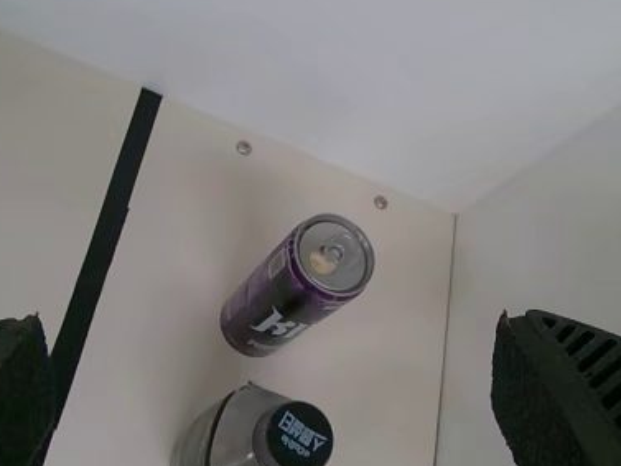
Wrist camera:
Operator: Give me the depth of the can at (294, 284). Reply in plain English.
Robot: It's 39 cm away.
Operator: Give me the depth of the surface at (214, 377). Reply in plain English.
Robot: Its depth is about 49 cm.
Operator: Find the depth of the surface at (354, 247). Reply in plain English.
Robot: Around 40 cm.
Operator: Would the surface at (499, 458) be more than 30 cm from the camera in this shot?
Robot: Yes.
